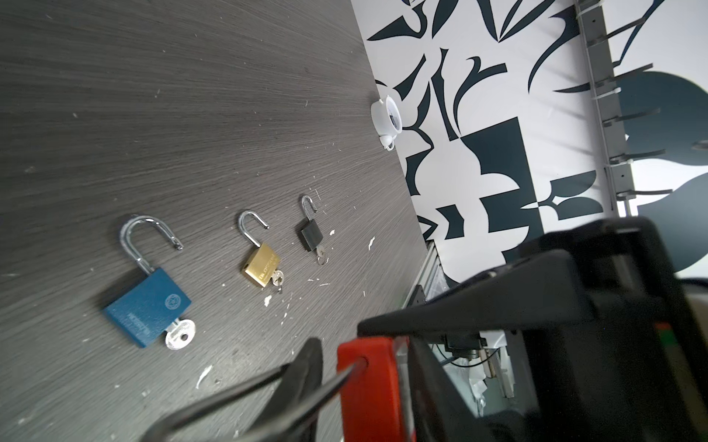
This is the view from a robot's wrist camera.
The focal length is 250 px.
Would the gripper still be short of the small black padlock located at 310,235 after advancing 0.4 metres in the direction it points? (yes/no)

no

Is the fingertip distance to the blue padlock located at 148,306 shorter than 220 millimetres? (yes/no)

yes

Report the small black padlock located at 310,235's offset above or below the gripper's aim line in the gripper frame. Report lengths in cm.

The up/down move of the end effector in its own frame that lines it up with the small black padlock located at 310,235 is 8.0 centimetres down.

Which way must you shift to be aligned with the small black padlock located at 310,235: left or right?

I'd say left.

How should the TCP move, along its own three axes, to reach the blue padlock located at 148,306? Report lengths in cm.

In the end effector's own frame, reaching the blue padlock located at 148,306 takes a move of 14.3 centimetres to the left, 4.0 centimetres down and 6.2 centimetres forward.

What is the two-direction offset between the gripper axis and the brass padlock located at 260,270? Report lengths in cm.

The in-plane displacement from the gripper axis to the brass padlock located at 260,270 amounts to 10.0 centimetres to the left and 7.2 centimetres down.

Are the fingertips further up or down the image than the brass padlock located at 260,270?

The fingertips are further down in the image.

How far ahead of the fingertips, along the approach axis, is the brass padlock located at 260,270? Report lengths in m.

Approximately 0.136 metres.

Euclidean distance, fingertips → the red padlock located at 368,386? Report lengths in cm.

roughly 1.2 centimetres

